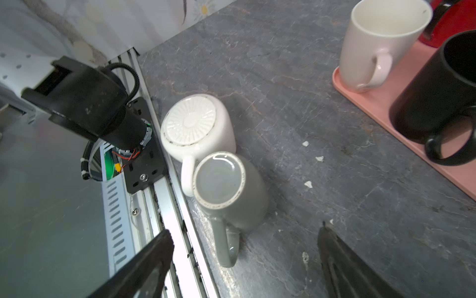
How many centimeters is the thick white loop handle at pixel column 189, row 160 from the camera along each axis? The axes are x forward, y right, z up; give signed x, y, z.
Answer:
(19.9, -6.5, -1.9)
